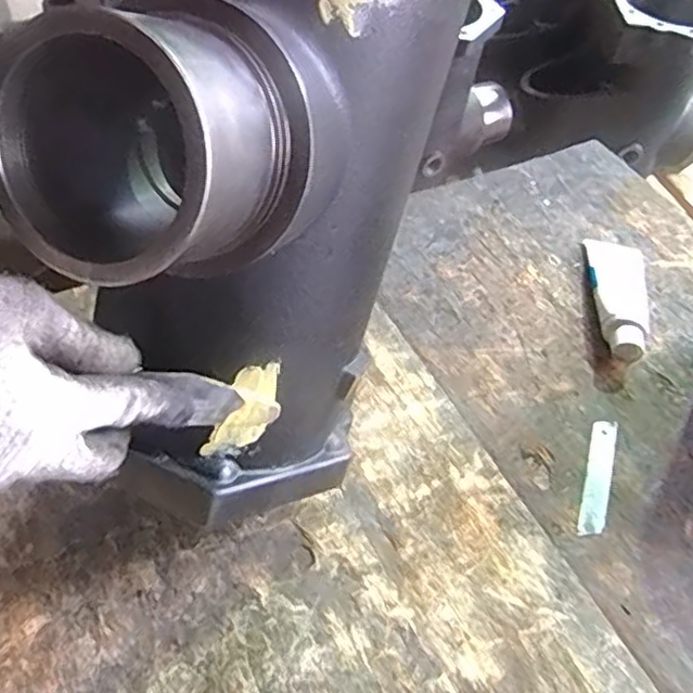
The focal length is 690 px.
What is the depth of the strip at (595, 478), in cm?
51.6
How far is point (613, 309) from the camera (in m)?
0.600
